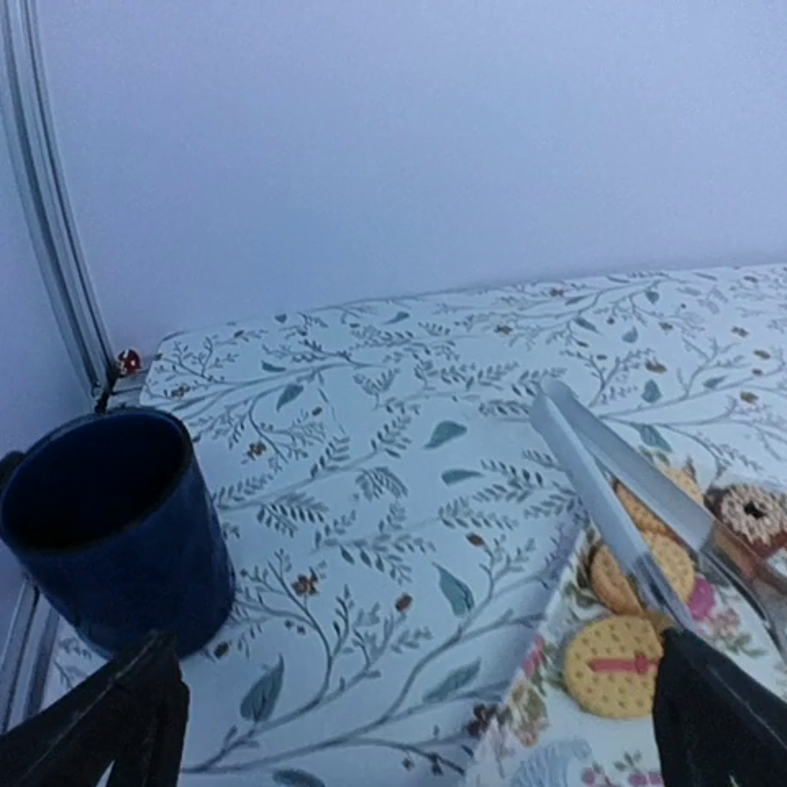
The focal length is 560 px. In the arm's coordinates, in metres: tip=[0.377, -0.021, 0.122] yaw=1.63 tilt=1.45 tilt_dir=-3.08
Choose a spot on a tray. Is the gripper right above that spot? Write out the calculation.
Tray: at (543, 741)
Where the gripper would land: below the image
Error right in the image: about 0.041 m
Error up in the image: about 0.027 m
Image right, in the arm's axes = (cos(yaw), sin(yaw)) = (cos(1.63), sin(1.63)) = (-0.059, 0.998)
Image up, in the arm's axes = (-sin(yaw), cos(yaw)) = (-0.998, -0.059)
Move = error right * image right + error up * image up = 0.041 * (-0.059, 0.998) + 0.027 * (-0.998, -0.059) = (-0.029, 0.039) m
Goal = tip + move = (0.377, -0.021) + (-0.029, 0.039) = (0.348, 0.018) m
Length of the move = sqrt((-0.029)^2 + 0.039^2) = 0.049 m
Lined up (within 0.02 m)? 0.049 >= 0.02, so no
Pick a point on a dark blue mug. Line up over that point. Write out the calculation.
Dark blue mug: at (105, 515)
Where the gripper would land: below the image
Error right in the image: about -0.154 m
Error up in the image: about 0.114 m
Image right, in the arm's axes = (cos(yaw), sin(yaw)) = (cos(1.63), sin(1.63)) = (-0.059, 0.998)
Image up, in the arm's axes = (-sin(yaw), cos(yaw)) = (-0.998, -0.059)
Move = error right * image right + error up * image up = -0.154 * (-0.059, 0.998) + 0.114 * (-0.998, -0.059) = (-0.105, -0.160) m
Goal = tip + move = (0.377, -0.021) + (-0.105, -0.160) = (0.272, -0.181) m
Length of the move = sqrt((-0.105)^2 + (-0.160)^2) = 0.191 m
Already lined up (within 0.02 m)? 0.191 >= 0.02, so no
